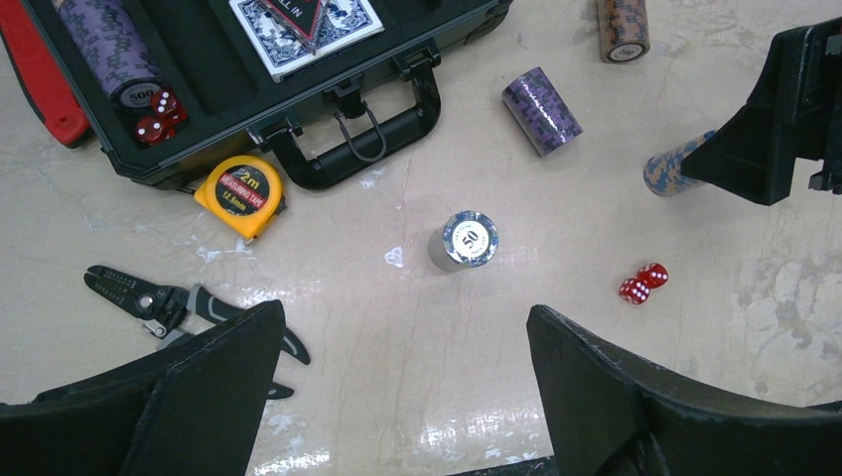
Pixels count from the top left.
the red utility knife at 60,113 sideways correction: Left 26 centimeters
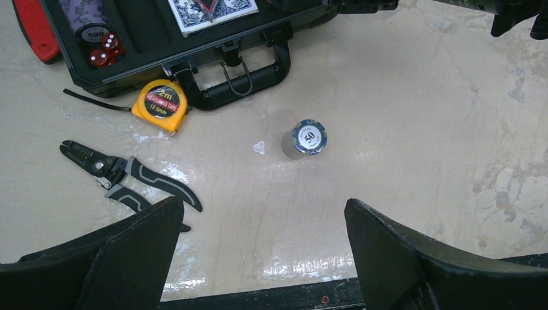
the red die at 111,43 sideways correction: Left 17 centimeters
